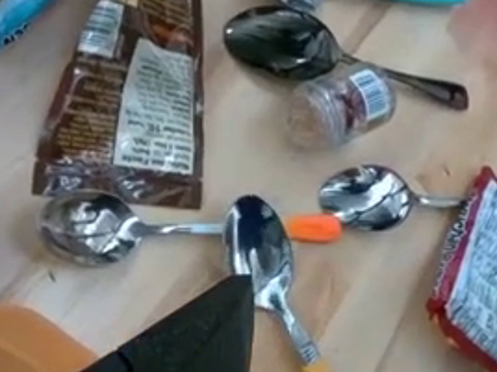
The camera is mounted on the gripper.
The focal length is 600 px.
A straight line from the brown packet at (123, 130) to the jar at (345, 102) would be 4.7in long.
The estimated length of the jar at (345, 102) is 2.5in.
To grasp the jar at (345, 102), the gripper must open about 1.5in.
Of the brown packet at (123, 130) and the jar at (345, 102), the one sitting further away is the jar.
